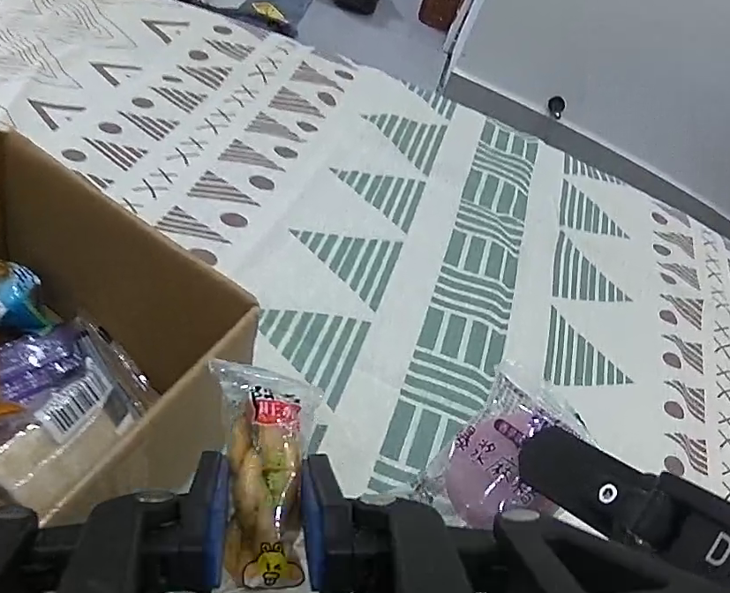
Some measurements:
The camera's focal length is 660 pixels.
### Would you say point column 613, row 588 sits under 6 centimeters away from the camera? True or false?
false

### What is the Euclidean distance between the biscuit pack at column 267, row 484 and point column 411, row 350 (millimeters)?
247 millimeters

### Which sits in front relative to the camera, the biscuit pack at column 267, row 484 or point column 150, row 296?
the biscuit pack at column 267, row 484

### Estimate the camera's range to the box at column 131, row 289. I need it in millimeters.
254 millimeters

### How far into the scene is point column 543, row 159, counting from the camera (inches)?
22.1 inches

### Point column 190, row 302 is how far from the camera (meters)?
0.241 meters

